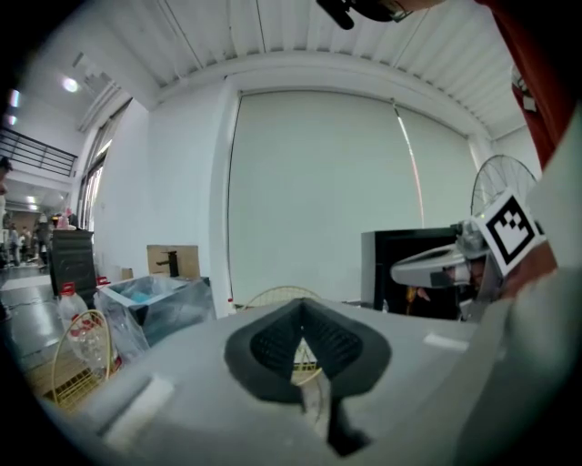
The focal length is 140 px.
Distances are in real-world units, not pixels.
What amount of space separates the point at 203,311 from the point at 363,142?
1711 millimetres

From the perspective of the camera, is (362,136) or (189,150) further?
(362,136)

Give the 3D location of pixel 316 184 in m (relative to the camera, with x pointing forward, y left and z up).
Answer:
(1.027, -0.144, 0.360)

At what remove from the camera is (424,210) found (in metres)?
1.032

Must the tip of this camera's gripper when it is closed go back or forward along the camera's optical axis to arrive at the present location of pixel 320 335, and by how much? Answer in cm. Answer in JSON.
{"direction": "back", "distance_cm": 3.3}

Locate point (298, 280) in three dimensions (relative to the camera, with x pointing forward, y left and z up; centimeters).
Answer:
(101.4, -1.0, -38.6)

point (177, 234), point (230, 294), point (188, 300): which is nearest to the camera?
point (188, 300)

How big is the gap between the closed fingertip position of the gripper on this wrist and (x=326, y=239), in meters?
0.932

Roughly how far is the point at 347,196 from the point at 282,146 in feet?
2.232

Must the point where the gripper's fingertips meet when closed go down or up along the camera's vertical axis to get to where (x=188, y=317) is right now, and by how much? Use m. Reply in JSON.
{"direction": "down", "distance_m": 0.354}

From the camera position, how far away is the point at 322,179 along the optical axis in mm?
1027

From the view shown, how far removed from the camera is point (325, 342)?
7.2 centimetres

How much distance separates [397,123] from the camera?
1052 millimetres

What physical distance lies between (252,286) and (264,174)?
0.900 metres

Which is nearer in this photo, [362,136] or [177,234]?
[177,234]

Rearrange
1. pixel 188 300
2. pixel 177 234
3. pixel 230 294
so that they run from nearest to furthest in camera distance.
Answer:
pixel 188 300 < pixel 177 234 < pixel 230 294

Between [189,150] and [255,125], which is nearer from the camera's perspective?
[189,150]

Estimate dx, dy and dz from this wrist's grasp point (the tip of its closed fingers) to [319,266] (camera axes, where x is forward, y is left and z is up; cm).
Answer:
(90.5, -16.1, -21.8)

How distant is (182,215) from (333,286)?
4.094 ft

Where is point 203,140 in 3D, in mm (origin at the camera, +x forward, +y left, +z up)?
(821, 726, 695)

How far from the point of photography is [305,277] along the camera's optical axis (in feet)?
3.326

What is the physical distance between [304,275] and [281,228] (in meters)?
0.394

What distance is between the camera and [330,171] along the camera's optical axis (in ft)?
3.375

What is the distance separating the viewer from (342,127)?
104.0cm

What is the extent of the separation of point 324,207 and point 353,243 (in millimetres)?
357

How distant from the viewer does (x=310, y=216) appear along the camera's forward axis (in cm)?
102.2

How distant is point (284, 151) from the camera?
1.033 metres
